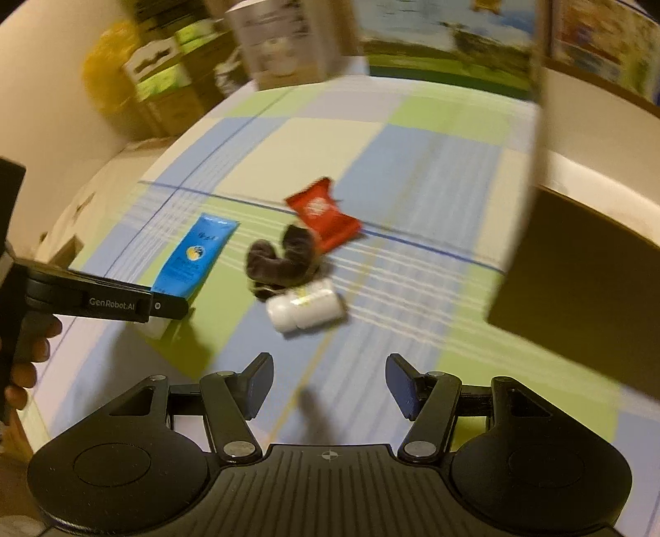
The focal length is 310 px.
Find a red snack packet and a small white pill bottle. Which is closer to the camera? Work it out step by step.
Red snack packet: at (317, 209), depth ≈ 25.1 cm
Small white pill bottle: at (312, 305), depth ≈ 19.9 cm
Compare the depths: 19.9 < 25.1
Answer: small white pill bottle
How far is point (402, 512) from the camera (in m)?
0.04
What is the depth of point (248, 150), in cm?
37.1
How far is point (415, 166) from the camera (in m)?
0.29
